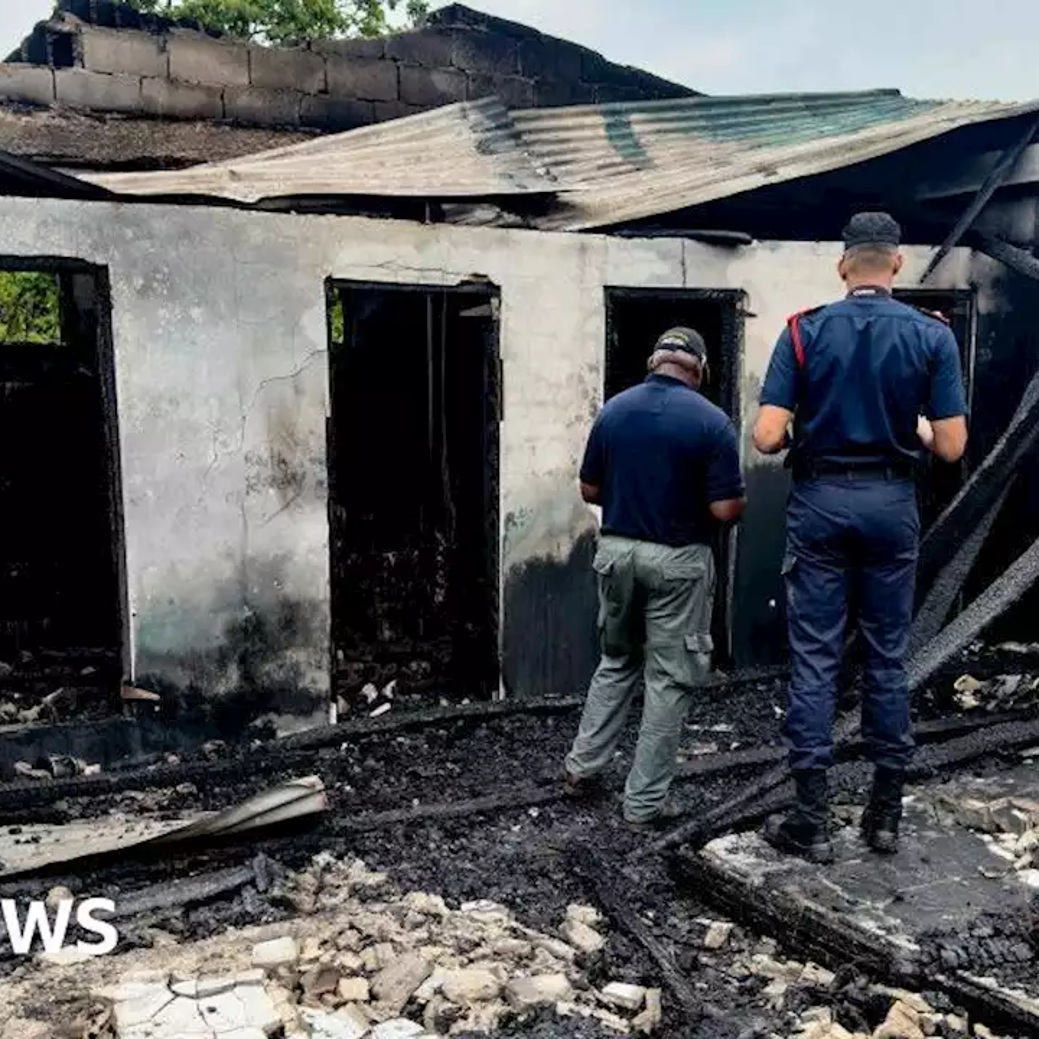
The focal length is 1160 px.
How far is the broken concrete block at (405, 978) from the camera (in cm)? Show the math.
Edge pixels: (423, 955), (378, 1008)
Actual span ≈ 19.5 cm
Apparent span = √((423 − 378)² + (1008 − 955)²) = 70 px
Distance from the camera = focal length × actual span / apparent span = 1160 × 19.5 / 70 = 323.1 cm
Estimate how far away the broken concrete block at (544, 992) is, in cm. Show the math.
Edge pixels: (505, 993), (572, 987)
Actual span ≈ 18.9 cm
Apparent span = √((572 − 505)² + (993 − 987)²) = 67 px
Distance from the camera = focal length × actual span / apparent span = 1160 × 18.9 / 67 = 327.2 cm
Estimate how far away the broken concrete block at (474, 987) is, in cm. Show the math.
Edge pixels: (439, 989), (501, 982)
Actual span ≈ 17.6 cm
Apparent span = √((501 − 439)² + (989 − 982)²) = 62 px
Distance from the camera = focal length × actual span / apparent span = 1160 × 17.6 / 62 = 329.3 cm
